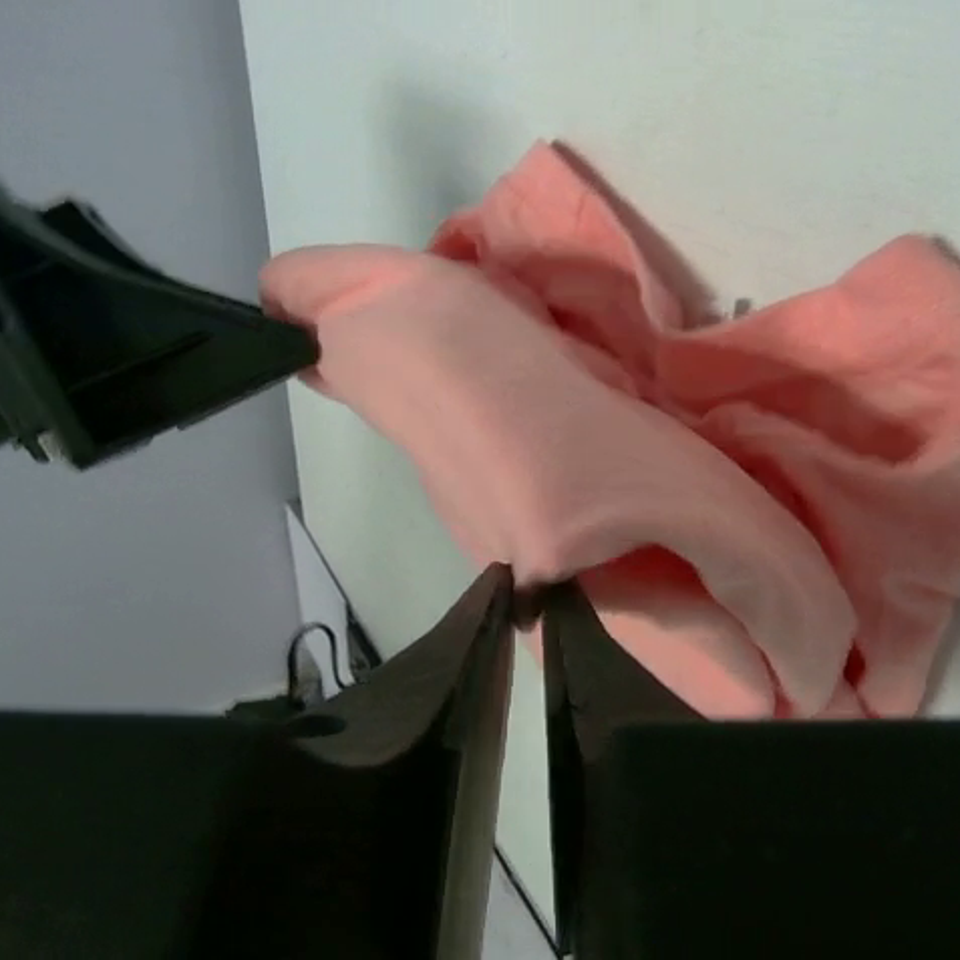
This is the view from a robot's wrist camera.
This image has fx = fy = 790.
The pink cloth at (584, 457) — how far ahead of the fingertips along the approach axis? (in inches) 1.6in.
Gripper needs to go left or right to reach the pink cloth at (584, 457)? Right.
